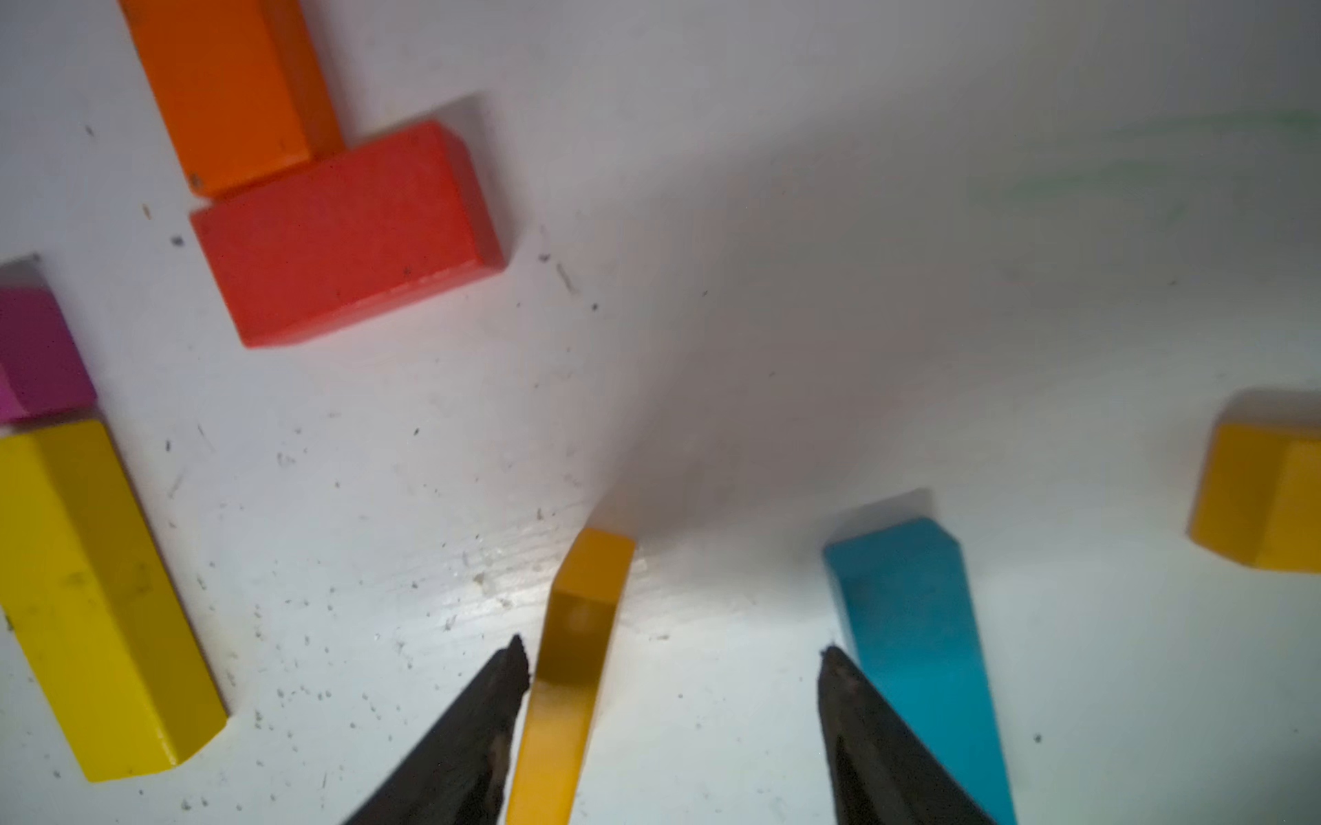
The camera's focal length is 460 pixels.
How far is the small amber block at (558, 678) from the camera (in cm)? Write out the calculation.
True size ≈ 1.4 cm
Opposite edges: (534, 672), (599, 688)
Size in the image = √((599 - 534)² + (688 - 672)²) = 67 px
Distance = focal length · true size / size in the image = 460 · 1.4 / 67 = 9.6 cm
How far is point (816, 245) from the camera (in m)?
0.111
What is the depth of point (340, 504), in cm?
12.6
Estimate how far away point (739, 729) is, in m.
0.138
